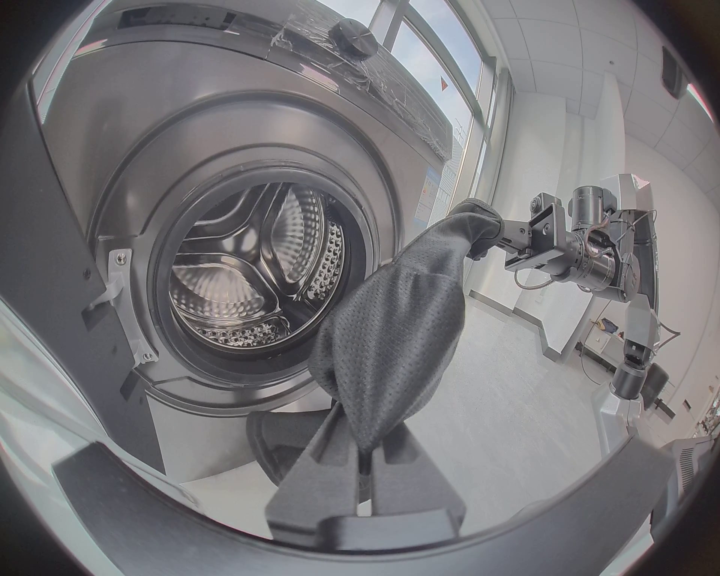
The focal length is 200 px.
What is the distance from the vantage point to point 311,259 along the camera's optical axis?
0.606 metres

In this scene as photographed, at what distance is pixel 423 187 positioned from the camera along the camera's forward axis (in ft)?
1.114

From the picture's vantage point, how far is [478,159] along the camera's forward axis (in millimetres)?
1584

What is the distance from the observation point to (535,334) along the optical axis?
171.2cm

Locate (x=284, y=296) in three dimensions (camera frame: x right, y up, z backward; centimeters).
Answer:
(-23.8, -2.7, -59.0)

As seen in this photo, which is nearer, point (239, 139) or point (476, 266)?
point (239, 139)

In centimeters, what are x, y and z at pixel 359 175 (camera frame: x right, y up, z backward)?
(-0.1, 15.5, -24.6)

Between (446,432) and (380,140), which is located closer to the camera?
(380,140)

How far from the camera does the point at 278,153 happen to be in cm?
16.7

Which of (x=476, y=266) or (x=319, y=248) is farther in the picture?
(x=476, y=266)

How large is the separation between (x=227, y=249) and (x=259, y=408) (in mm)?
360

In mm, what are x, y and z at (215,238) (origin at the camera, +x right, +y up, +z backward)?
(-334, 114, -379)

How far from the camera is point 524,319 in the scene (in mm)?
2083

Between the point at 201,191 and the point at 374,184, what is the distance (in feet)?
0.727

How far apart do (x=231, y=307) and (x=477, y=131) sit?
250.8 cm

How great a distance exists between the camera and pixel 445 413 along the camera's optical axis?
0.654m

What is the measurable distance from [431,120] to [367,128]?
158 mm

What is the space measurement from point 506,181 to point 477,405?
226.1 cm

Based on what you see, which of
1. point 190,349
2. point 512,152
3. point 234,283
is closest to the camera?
point 190,349

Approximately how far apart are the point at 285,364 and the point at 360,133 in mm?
375

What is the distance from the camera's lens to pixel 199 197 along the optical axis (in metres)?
0.134

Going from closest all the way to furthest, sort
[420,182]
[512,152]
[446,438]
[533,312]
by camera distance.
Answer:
1. [420,182]
2. [446,438]
3. [512,152]
4. [533,312]

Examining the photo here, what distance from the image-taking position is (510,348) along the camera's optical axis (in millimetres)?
1283
